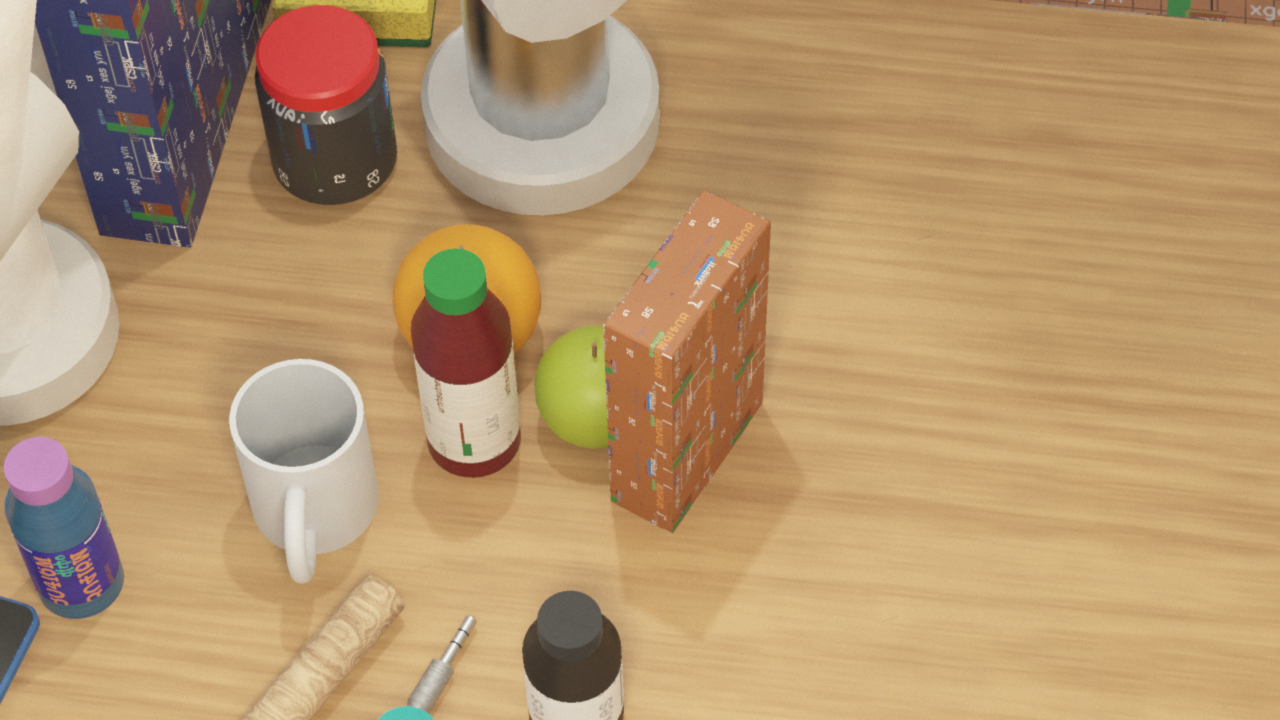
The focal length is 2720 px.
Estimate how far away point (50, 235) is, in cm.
144.5
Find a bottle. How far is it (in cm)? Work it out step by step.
Position in the image: (573, 661)
Opposite edges: (522, 655), (621, 655)
Size in pixels = 621 - 522 = 99 px
Physical size: about 4.6 cm
Distance from the camera = focal length * physical size / size in pixels = 2720 * 4.6 / 99 = 126.4 cm
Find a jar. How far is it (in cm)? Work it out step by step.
Position in the image: (325, 105)
Opposite edges: (261, 114), (389, 95)
Size in pixels = sqrt((389 - 261)^2 + (114 - 95)^2) = 129 px
Physical size: about 6.8 cm
Distance from the camera = focal length * physical size / size in pixels = 2720 * 6.8 / 129 = 143.4 cm
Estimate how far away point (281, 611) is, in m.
1.36
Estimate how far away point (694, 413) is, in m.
1.32
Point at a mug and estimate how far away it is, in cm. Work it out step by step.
Position in the image: (303, 433)
Opposite edges: (283, 362), (330, 551)
Size in pixels = sqrt((330 - 283)^2 + (551 - 362)^2) = 195 px
Physical size: about 10.1 cm
Distance from the camera = focal length * physical size / size in pixels = 2720 * 10.1 / 195 = 140.9 cm
